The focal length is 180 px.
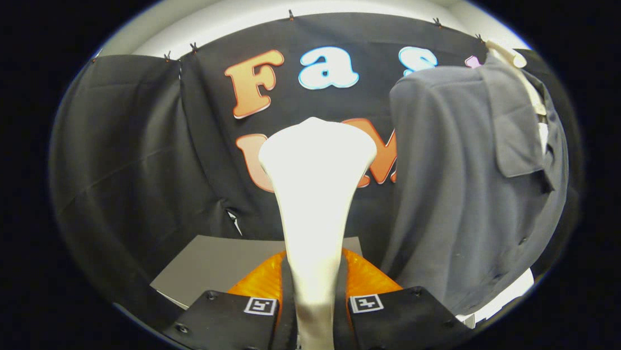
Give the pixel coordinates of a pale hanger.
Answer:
(510, 61)

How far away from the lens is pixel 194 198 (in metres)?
0.818

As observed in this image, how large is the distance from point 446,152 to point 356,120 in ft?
2.031

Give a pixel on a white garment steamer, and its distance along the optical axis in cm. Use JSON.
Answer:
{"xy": [315, 187], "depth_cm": 12.3}

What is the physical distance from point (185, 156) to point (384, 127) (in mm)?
962

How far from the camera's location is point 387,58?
0.583 metres

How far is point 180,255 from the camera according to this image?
0.404 m

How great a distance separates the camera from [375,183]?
2.522 ft

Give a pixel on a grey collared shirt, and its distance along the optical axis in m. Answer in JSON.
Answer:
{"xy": [465, 187], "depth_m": 0.127}

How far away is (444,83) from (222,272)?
589mm

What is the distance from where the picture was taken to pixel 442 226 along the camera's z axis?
0.134 metres

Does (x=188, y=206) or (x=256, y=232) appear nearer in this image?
(x=188, y=206)

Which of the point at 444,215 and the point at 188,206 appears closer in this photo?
the point at 444,215

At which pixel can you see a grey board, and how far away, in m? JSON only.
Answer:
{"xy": [213, 263], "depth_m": 0.399}

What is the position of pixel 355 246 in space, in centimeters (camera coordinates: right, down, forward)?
(12.0, 21.9, 44.4)

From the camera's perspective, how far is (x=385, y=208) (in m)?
0.797

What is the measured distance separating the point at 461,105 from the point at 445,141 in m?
0.050

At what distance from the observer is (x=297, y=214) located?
0.118 meters

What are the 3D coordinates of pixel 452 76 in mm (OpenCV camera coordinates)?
(152, -120, 123)

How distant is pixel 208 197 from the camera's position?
891mm

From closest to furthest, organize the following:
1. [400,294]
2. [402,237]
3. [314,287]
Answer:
[400,294]
[314,287]
[402,237]
